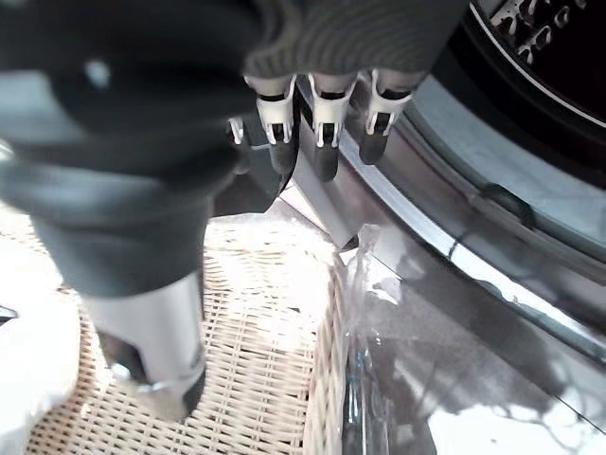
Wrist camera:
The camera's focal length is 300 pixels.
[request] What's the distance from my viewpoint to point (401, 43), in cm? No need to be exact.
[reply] about 7 cm
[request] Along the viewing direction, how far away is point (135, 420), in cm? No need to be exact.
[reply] about 26 cm
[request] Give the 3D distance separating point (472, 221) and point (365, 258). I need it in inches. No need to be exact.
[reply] about 3 in
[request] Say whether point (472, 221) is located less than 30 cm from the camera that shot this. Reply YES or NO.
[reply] YES
